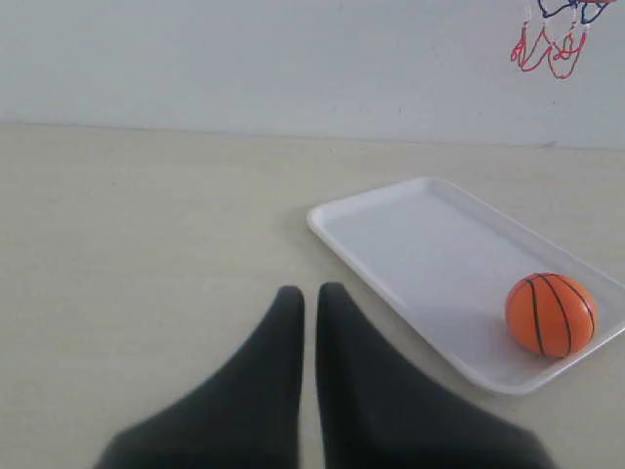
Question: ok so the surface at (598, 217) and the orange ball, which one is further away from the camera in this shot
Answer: The surface at (598, 217) lies farther out.

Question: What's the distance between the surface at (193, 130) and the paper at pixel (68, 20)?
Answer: No paper in view, so I can't say.

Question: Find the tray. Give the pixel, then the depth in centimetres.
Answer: (419, 249), 47.8 centimeters

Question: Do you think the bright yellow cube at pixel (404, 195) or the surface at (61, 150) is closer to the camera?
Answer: This photo doesn't show any bright yellow cube.

